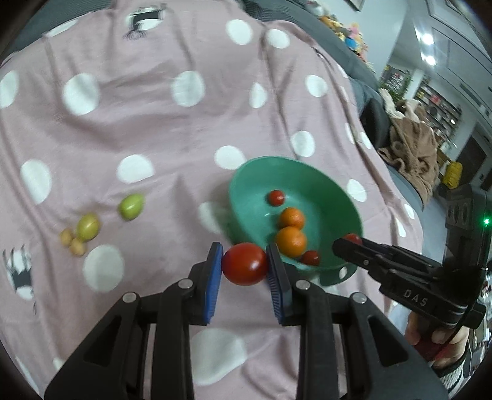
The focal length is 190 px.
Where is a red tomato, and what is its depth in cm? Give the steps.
Pixel: (244, 264)
Edges: (244, 242), (244, 286)
Apparent size = 286 - 242 = 44 px
Actual size: about 2.7 cm
Depth = focal length * actual size / apparent size = 190 * 2.7 / 44 = 11.7 cm
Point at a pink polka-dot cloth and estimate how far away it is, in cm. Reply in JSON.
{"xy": [154, 123], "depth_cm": 28.9}
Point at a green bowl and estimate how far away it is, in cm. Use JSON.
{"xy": [252, 185], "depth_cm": 31.0}
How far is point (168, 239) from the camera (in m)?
0.245
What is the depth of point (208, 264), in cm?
9.4
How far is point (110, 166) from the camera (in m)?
0.259
